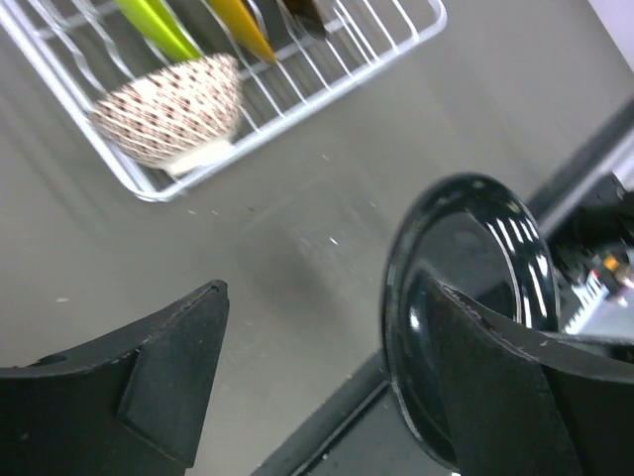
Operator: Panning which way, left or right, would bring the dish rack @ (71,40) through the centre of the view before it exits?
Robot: left
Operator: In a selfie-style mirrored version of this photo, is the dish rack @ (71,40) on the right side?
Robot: yes
